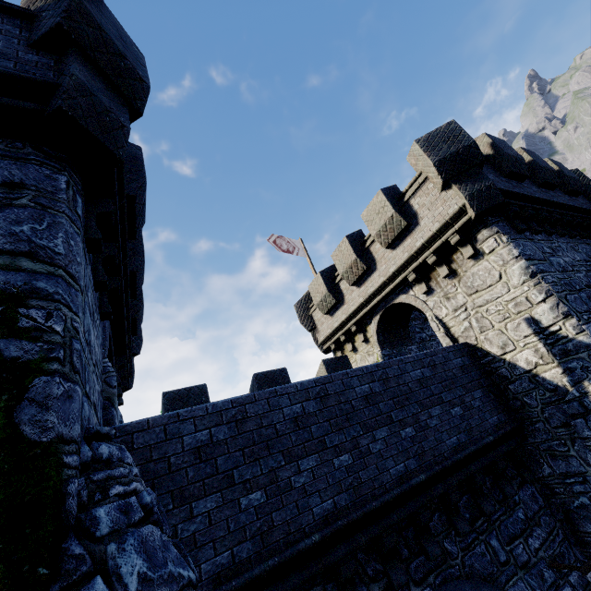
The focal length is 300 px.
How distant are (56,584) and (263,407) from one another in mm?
3952

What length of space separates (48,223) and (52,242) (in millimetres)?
267

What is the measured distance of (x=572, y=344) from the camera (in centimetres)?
730

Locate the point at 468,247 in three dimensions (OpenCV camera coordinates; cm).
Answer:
(540, -151, 922)

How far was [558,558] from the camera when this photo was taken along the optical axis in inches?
275

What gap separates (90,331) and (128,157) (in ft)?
14.9

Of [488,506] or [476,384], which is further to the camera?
[476,384]

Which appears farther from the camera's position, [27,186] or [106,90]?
[106,90]

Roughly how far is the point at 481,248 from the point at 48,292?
1022 centimetres

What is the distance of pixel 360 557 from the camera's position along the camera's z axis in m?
5.41

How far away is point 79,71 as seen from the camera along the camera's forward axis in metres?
3.80

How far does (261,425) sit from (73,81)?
5.81m

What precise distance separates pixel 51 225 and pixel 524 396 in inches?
431

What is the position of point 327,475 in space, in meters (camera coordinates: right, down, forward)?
(0.59, 3.35, 5.51)

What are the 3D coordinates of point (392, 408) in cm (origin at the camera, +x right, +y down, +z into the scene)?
(228, 265, 693)

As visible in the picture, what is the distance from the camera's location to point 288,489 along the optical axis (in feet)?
16.8

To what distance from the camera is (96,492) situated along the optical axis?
8.31 ft

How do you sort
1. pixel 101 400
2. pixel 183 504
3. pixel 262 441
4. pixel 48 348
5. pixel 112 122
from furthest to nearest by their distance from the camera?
1. pixel 262 441
2. pixel 101 400
3. pixel 183 504
4. pixel 112 122
5. pixel 48 348

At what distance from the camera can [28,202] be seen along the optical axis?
316 centimetres

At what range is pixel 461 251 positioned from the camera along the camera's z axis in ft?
31.3

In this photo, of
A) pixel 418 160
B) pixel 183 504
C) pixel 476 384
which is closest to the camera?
pixel 183 504

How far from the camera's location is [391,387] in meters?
7.27

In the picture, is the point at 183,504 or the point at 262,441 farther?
the point at 262,441
